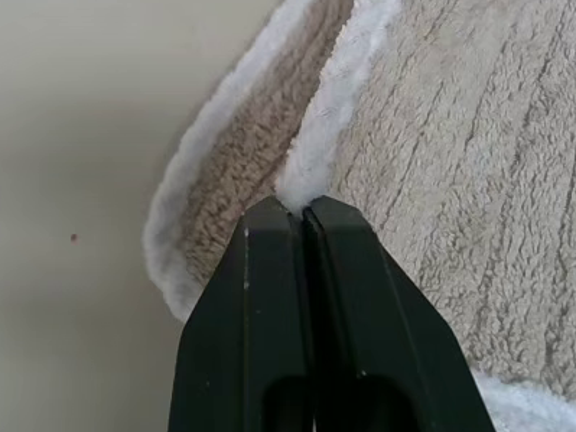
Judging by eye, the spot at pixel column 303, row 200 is 8.8cm from the camera.
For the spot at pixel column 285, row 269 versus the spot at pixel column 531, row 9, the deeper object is the spot at pixel column 531, row 9.
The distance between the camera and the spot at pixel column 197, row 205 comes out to 12.1cm.
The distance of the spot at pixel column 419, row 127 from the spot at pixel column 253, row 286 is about 6.8cm.
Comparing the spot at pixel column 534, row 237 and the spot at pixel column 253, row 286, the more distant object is the spot at pixel column 534, row 237.
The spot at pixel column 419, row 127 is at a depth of 12.2cm.
